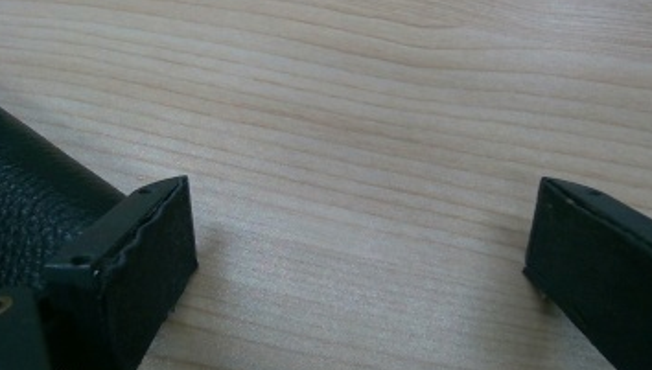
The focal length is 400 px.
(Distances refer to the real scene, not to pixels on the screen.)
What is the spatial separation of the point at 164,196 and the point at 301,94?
0.200 feet

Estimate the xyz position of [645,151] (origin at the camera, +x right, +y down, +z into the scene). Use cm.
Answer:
(9.1, -1.0, 11.3)

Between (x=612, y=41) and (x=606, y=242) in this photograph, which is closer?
(x=606, y=242)

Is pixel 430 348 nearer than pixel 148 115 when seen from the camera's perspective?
Yes

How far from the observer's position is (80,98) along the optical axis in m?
0.12

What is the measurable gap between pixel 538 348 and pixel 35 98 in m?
0.16

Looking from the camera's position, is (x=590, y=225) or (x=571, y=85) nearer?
(x=590, y=225)

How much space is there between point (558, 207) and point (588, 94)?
2.65 inches

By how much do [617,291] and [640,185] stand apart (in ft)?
0.20

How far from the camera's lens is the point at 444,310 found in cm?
9.4

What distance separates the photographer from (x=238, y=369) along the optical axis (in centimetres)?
8.9

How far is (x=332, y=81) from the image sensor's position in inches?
4.93

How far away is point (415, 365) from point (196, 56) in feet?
0.36

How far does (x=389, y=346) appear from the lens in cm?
9.1

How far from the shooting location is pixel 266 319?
0.307ft

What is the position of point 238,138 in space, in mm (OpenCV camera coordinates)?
(-25, -13, 116)

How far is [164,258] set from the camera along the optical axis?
0.07m

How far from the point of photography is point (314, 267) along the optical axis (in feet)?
0.33

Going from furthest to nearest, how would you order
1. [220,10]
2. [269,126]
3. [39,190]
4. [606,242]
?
[220,10] > [269,126] > [39,190] > [606,242]

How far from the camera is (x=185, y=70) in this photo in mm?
128

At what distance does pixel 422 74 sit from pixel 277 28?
52 mm

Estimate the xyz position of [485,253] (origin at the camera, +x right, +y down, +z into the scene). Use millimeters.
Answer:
(40, 17, 100)

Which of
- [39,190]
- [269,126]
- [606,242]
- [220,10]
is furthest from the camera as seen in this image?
[220,10]
